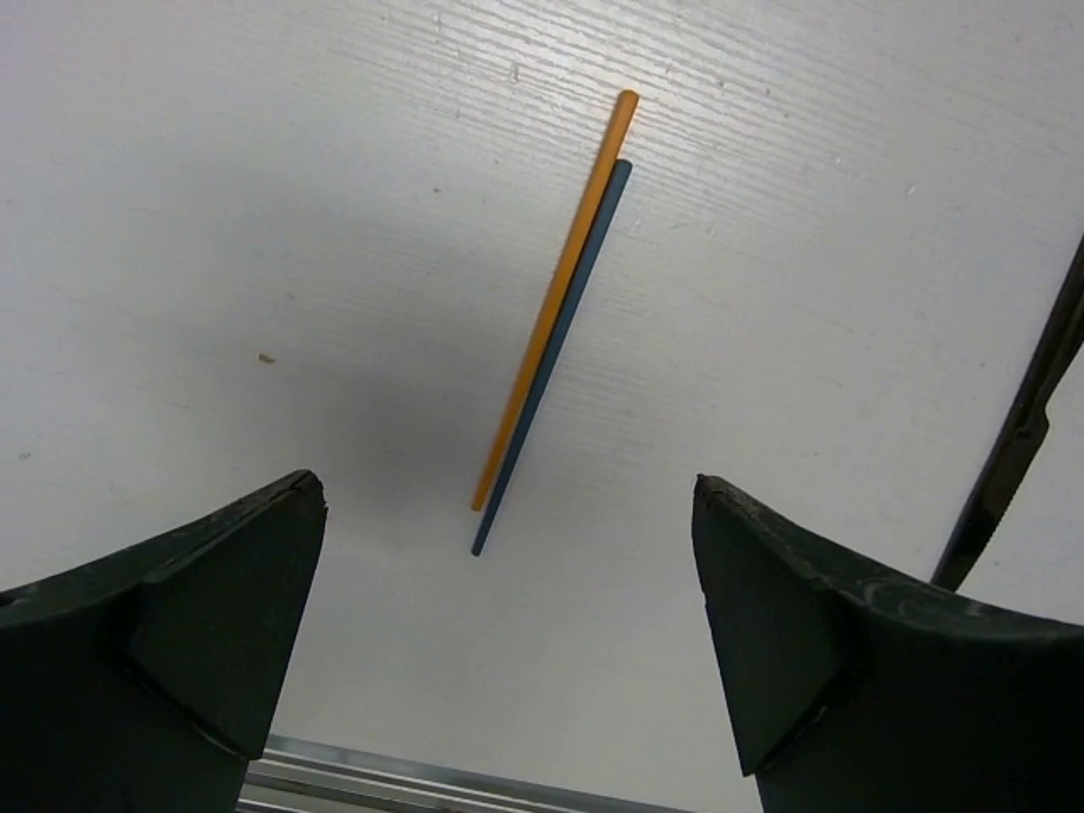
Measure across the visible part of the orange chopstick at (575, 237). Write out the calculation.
Actual span: about 18.9 cm
Endpoints: (473, 508), (631, 91)
Span in the image = sqrt((631 - 473)^2 + (508 - 91)^2) = 446 px
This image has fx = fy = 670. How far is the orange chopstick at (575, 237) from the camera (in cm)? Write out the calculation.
Distance from the camera = focal length * actual span / span in the image = 670 * 18.9 / 446 = 28.4 cm
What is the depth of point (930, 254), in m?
0.280
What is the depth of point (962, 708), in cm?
5.6
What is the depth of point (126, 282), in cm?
27.0
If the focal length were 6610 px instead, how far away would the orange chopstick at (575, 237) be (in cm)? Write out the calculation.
Distance from the camera = focal length * actual span / span in the image = 6610 * 18.9 / 446 = 280.1 cm
